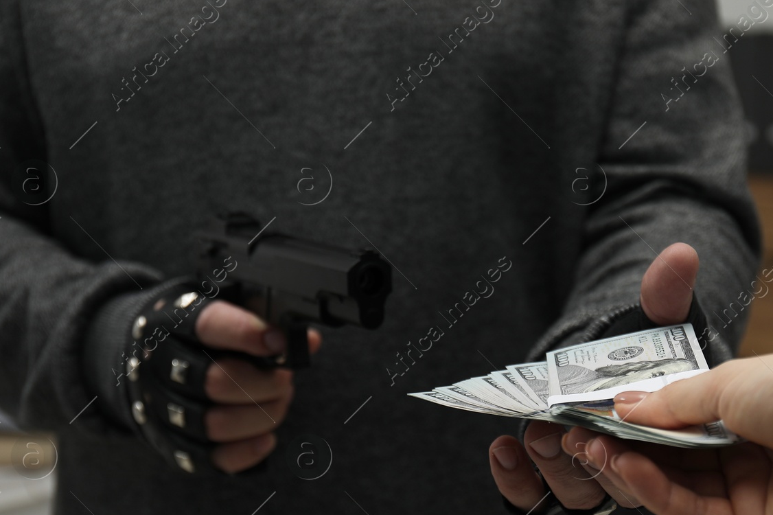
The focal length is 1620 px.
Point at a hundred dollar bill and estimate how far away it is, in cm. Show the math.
Pixel: (641, 432)
Edge pixels: (553, 410), (740, 439)
Size in pixels = sqrt((740 - 553)**2 + (439 - 410)**2) = 189 px
Real size ~ 9.5 cm
Depth = focal length * real size / size in pixels = 1620 * 9.5 / 189 = 81.4 cm
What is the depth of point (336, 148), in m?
0.998
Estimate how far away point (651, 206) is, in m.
0.992
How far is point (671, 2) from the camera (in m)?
1.005
